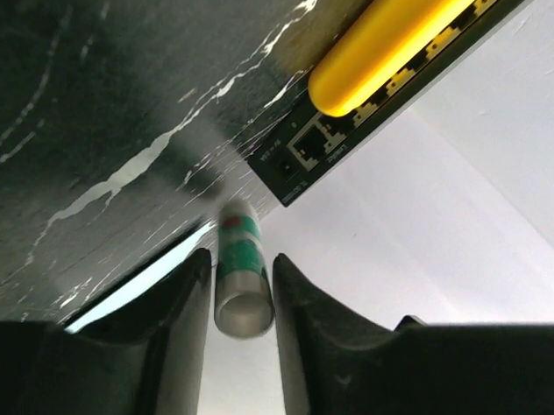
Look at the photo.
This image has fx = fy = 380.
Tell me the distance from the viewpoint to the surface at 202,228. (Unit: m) 0.220 m
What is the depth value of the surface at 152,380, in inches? 2.1 in
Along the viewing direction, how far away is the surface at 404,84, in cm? 12.0 cm
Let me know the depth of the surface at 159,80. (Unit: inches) 2.3 in
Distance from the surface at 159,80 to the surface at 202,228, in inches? 6.6 in
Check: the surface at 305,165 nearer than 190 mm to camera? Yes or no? Yes
